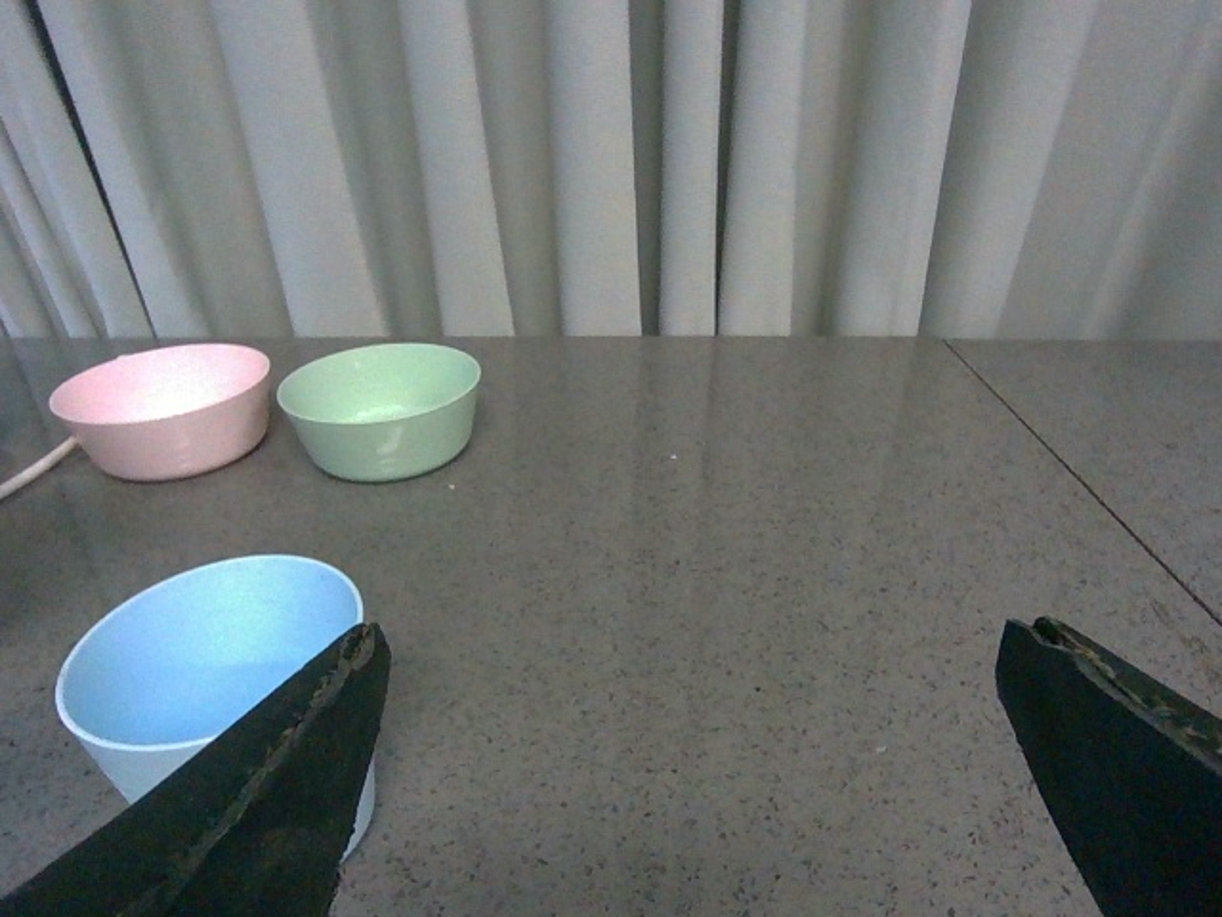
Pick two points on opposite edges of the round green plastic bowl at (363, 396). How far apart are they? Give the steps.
Actual span ≈ 10.6 cm
Opposite edges: (287, 412), (474, 412)
Apparent span = 474 - 287 = 187 px
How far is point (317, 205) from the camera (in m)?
0.58
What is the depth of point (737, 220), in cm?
59.5
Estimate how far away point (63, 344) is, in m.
0.62
